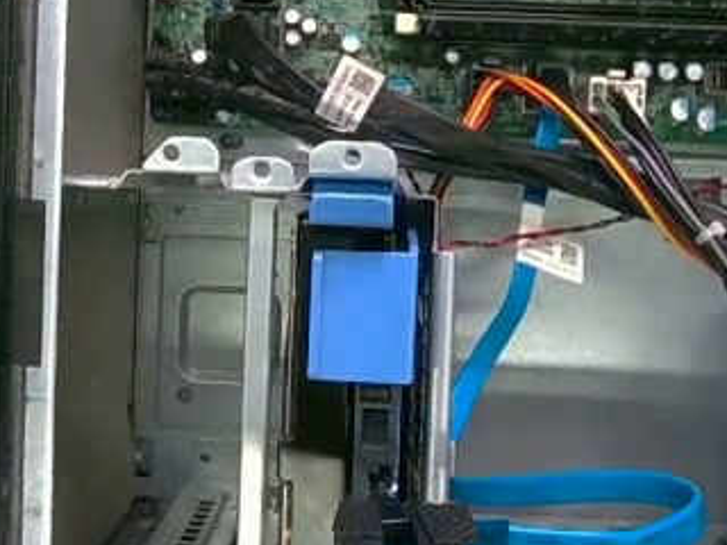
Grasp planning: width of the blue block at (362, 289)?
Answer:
2.1 centimeters
